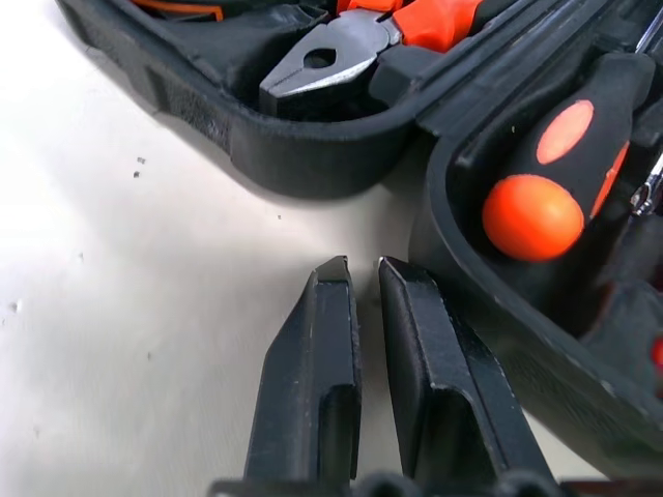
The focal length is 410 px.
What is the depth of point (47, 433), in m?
0.081
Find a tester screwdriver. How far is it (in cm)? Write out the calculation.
Pixel: (555, 183)
Edges: (552, 111), (624, 158)
Size in the image = √((624 - 552)² + (158 - 111)²) = 86 px
Actual size ≈ 2.1 cm
Distance from the camera = focal length × actual size / size in the image = 410 × 2.1 / 86 = 10.0 cm
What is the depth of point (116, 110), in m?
0.123
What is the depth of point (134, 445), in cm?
8.1
